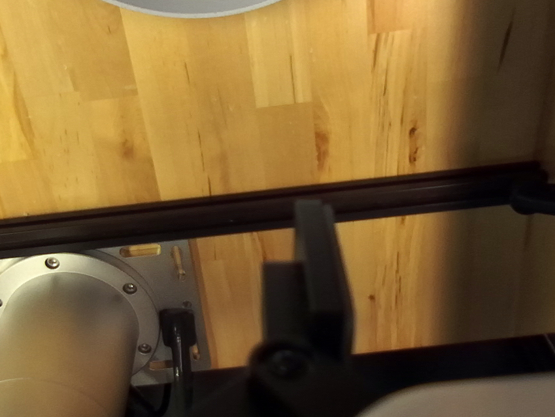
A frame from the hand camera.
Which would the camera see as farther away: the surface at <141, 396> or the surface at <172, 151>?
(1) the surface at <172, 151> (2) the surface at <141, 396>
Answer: (2)
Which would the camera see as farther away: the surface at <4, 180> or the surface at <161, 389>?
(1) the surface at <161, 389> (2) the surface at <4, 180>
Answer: (1)
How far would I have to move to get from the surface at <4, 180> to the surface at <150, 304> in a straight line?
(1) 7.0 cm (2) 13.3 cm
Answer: (2)
